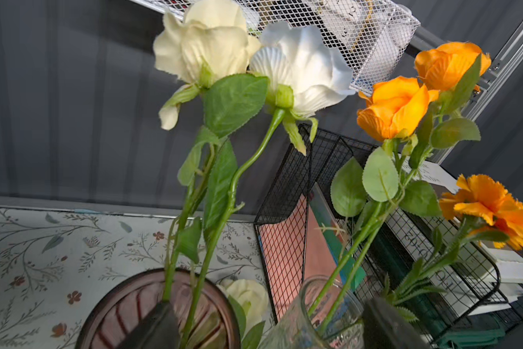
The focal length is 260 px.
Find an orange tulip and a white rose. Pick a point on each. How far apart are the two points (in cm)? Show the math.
Orange tulip: at (396, 109), depth ≈ 24.8 cm
White rose: at (204, 49), depth ≈ 17.7 cm
Difference across the image ≈ 16.7 cm
Depth difference = 24.8 - 17.7 = 7.1 cm
Distance = √(difference across the image² + depth difference²) = √(16.7² + 7.1²) = 18.1 cm
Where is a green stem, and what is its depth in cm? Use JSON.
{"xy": [279, 112], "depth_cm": 19.9}
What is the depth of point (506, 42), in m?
0.55
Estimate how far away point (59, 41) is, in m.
0.35
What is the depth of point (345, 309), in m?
0.27
